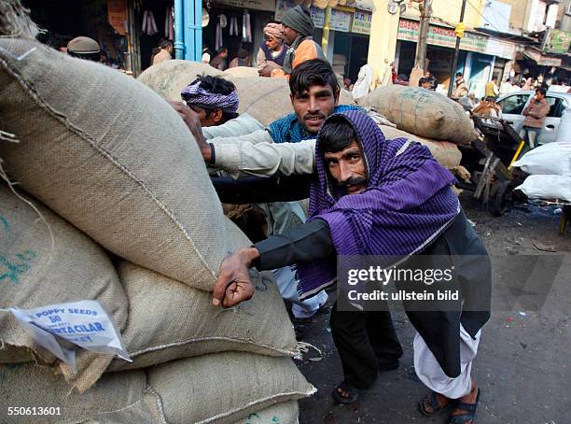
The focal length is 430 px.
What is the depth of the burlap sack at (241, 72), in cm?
433.2
